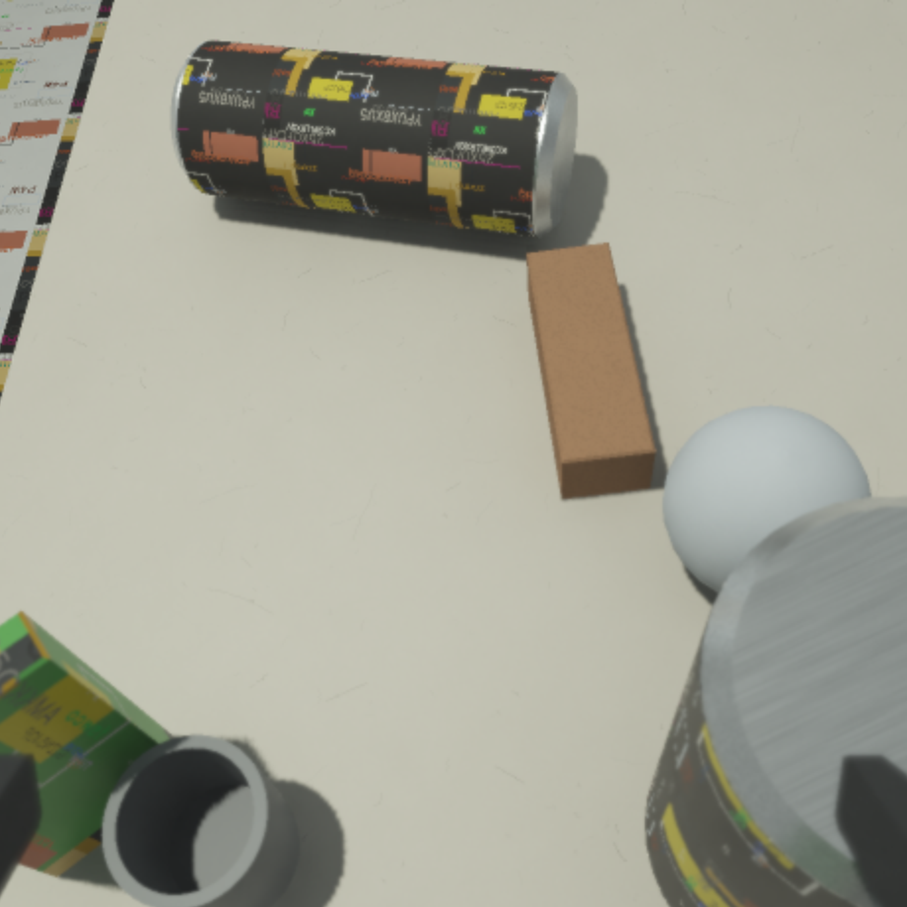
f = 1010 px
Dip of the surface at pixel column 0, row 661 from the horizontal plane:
0 degrees
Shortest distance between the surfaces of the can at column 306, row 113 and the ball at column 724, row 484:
0.096 metres
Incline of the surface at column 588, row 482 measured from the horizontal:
90 degrees
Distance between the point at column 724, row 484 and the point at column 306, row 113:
0.185 metres
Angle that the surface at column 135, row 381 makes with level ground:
0 degrees
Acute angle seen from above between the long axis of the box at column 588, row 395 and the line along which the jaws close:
85 degrees
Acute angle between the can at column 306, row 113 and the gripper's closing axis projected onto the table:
16 degrees
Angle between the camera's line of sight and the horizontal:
59 degrees
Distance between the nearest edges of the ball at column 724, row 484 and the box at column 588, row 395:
0.007 metres
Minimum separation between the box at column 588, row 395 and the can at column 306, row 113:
0.012 metres
